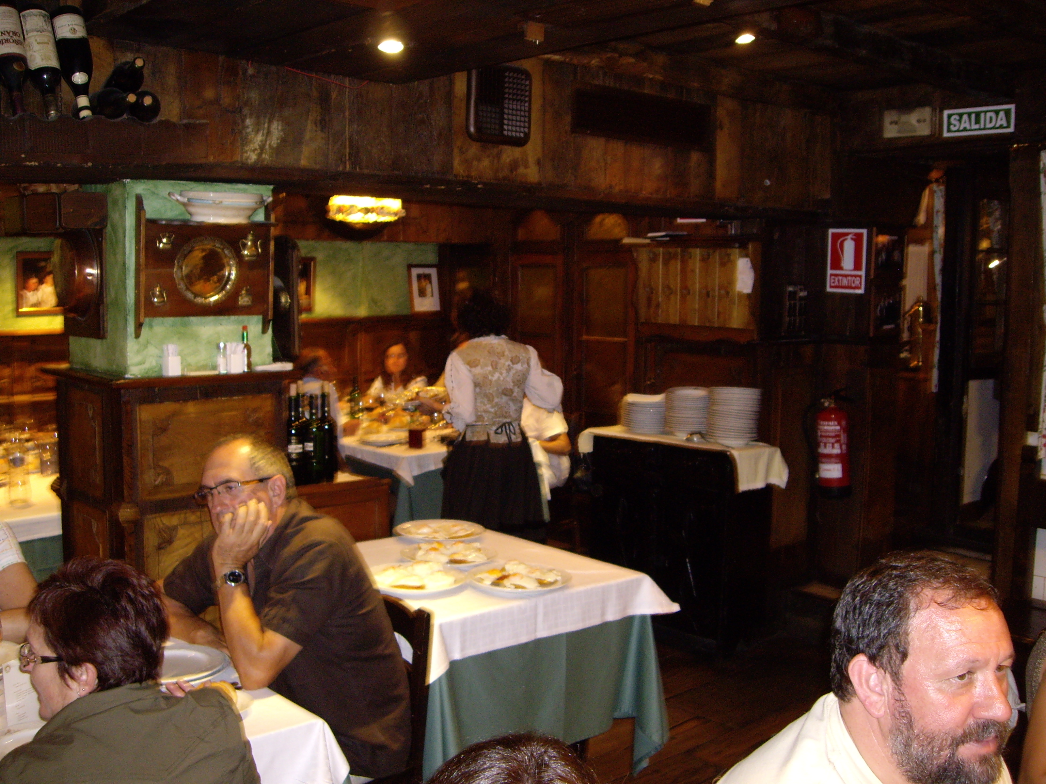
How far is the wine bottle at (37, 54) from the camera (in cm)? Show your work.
Endpoints: (34, 2), (52, 120)
Actual size ≈ 33.1 cm
Size in the image = √((52 - 34)² + (120 - 2)²) = 119 px
Focal length ≈ 1150 px
Distance from the camera = focal length · actual size / size in the image = 1150 · 33.1 / 119 = 319.9 cm
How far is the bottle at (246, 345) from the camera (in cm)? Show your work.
Endpoints: (244, 325), (249, 371)
Actual size ≈ 14.0 cm
Size in the image = √((249 - 244)² + (371 - 325)²) = 46 px
Distance from the camera = focal length · actual size / size in the image = 1150 · 14.0 / 46 = 350.0 cm
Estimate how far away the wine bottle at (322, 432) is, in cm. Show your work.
Endpoints: (320, 393), (325, 481)
Actual size ≈ 29.5 cm
Size in the image = √((325 - 320)² + (481 - 393)²) = 88 px
Distance from the camera = focal length · actual size / size in the image = 1150 · 29.5 / 88 = 385.5 cm
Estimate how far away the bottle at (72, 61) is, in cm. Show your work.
Endpoints: (64, 4), (87, 119)
Actual size ≈ 30.2 cm
Size in the image = √((87 - 64)² + (119 - 4)²) = 117 px
Distance from the camera = focal length · actual size / size in the image = 1150 · 30.2 / 117 = 296.8 cm
